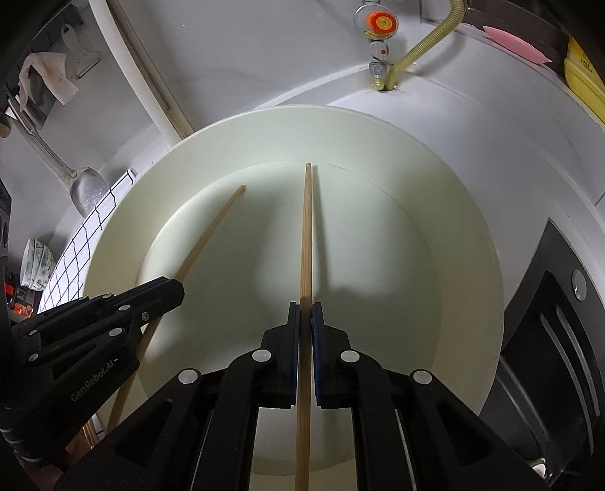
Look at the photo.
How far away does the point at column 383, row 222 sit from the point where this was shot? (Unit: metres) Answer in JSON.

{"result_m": 0.16}

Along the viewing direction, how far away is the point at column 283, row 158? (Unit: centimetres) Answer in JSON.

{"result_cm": 20}

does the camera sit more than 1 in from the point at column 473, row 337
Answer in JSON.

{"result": true}

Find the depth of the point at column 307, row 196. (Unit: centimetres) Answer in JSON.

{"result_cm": 18}

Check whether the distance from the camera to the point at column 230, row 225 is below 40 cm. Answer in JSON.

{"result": true}

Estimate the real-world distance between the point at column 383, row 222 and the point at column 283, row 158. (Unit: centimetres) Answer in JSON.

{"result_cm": 11}

